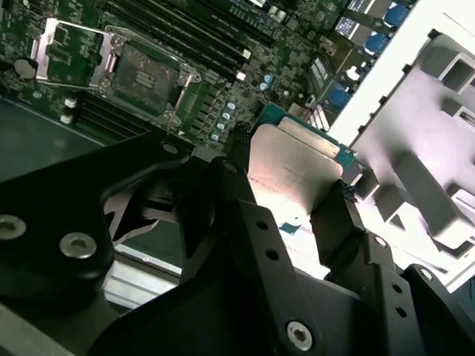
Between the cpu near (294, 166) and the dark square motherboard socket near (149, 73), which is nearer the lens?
cpu

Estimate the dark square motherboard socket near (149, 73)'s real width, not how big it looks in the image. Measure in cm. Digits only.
5.8

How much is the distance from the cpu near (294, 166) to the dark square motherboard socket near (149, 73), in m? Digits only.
0.267

